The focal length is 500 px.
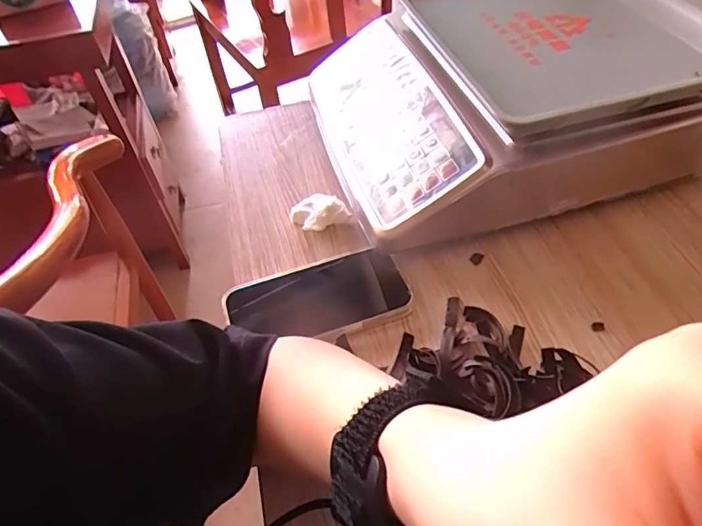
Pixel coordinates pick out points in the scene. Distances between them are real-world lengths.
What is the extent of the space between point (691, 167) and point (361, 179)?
37.0cm

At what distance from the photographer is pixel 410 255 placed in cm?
43.9

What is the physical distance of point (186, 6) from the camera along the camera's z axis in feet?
7.479

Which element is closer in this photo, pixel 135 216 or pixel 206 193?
pixel 135 216

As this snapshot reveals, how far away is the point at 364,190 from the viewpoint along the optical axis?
0.687m

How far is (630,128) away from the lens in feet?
1.357

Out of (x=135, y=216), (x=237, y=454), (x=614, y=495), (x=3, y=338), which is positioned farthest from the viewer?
(x=135, y=216)

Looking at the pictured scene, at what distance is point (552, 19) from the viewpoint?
19.44 inches

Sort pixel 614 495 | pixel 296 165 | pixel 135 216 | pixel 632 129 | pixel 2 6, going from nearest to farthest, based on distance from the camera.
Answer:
pixel 614 495
pixel 632 129
pixel 296 165
pixel 2 6
pixel 135 216

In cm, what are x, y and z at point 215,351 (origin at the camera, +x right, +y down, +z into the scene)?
(-7.2, 4.7, 26.6)

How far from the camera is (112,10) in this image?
167.4 centimetres

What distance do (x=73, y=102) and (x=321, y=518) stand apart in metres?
1.306

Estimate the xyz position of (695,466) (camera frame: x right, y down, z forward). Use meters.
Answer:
(0.049, 0.029, 0.071)

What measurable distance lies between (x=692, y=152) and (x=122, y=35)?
1761 millimetres

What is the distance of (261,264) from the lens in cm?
45.9

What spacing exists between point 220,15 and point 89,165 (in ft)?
3.709

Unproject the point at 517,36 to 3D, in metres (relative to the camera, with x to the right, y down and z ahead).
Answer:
(0.160, -0.217, 0.480)

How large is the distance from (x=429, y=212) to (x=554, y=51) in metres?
0.198

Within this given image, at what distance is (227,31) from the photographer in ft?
6.170

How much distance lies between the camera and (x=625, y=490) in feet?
0.259

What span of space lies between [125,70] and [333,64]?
1088 millimetres

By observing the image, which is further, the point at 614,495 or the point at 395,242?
the point at 395,242
